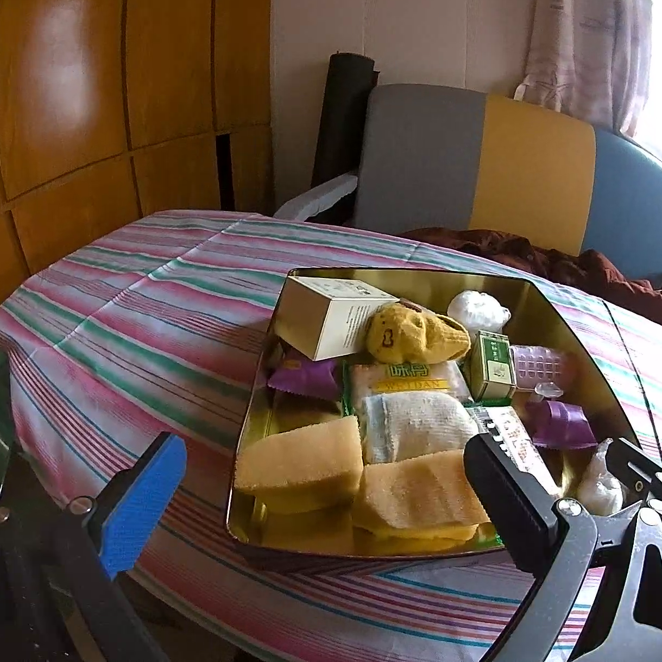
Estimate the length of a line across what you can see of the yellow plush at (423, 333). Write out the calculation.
Actual size ~ 8.5 cm
Edges: (365, 333), (468, 333)
Size in pixels = 468 - 365 = 103 px
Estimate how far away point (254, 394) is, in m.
0.206
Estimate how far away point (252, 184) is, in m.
1.261
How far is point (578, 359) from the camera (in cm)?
23.8
